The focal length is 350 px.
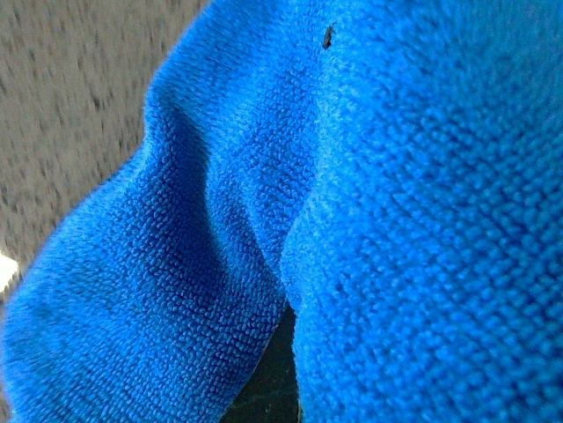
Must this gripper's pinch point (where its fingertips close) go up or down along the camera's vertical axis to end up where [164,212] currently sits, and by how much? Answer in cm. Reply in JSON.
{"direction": "up", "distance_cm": 2.3}

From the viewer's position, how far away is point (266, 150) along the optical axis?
3.36 inches

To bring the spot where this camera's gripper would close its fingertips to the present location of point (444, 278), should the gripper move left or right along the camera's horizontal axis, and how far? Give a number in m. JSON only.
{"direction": "right", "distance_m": 0.019}

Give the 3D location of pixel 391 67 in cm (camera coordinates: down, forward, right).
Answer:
(-2.7, 6.3, 2.0)

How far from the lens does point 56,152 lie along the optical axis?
125 millimetres

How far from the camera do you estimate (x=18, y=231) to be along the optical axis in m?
0.122

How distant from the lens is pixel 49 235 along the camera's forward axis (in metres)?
0.122

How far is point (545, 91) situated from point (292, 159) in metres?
0.051

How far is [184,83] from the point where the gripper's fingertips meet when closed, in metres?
0.072

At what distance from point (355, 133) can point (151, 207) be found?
0.183 ft

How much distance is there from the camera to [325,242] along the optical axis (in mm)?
63

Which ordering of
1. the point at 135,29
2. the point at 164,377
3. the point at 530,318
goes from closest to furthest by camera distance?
the point at 530,318
the point at 164,377
the point at 135,29

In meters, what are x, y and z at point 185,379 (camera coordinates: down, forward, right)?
(0.039, 0.083, -0.023)

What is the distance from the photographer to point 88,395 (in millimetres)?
87

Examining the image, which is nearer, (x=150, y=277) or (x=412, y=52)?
(x=412, y=52)

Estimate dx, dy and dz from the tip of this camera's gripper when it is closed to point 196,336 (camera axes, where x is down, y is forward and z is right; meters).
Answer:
(0.006, -0.016, -0.028)

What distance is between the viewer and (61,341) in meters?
0.094

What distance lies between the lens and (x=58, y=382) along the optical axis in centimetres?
9.0

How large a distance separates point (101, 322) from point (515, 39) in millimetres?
113

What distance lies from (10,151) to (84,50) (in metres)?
0.044

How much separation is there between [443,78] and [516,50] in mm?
17

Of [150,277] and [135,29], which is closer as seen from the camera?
[150,277]

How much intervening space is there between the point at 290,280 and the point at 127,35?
4.27 inches

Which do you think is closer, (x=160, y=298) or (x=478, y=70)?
(x=478, y=70)

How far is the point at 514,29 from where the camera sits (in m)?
0.067

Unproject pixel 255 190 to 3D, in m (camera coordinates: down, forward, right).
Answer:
(-0.006, 0.084, -0.006)

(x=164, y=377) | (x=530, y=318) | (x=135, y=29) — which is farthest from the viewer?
(x=135, y=29)
